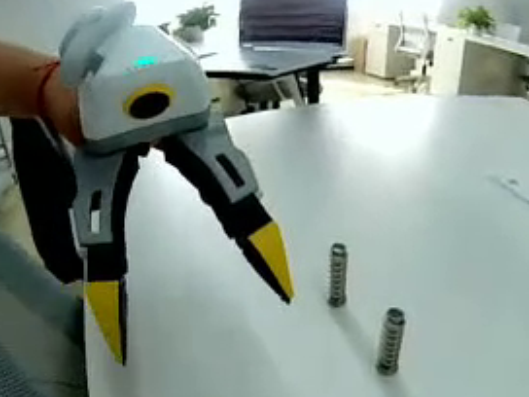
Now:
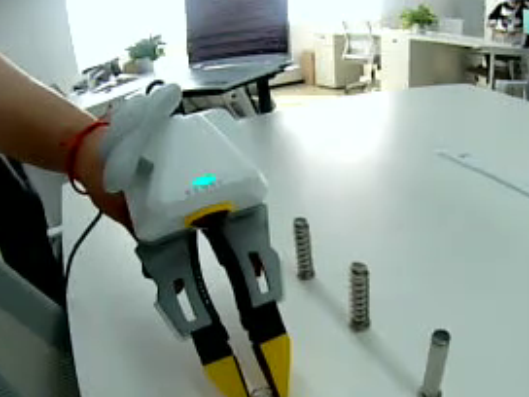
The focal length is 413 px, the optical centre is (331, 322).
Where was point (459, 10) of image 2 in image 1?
[518, 17]
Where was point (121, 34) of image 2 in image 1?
[174, 0]
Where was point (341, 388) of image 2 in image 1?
out of view
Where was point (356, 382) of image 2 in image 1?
out of view
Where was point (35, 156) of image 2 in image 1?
moved
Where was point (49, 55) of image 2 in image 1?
hidden
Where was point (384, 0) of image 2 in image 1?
out of view
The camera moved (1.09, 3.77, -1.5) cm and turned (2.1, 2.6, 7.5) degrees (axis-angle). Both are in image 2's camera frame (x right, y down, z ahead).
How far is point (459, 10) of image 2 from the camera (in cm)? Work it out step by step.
Match in image 1: (518, 17)
Lens distortion: too large to triangulate
Estimated depth: about 434.9 cm
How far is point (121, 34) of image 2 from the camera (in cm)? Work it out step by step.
Match in image 1: (174, 0)
Lens distortion: too large to triangulate
Estimated depth: about 292.7 cm
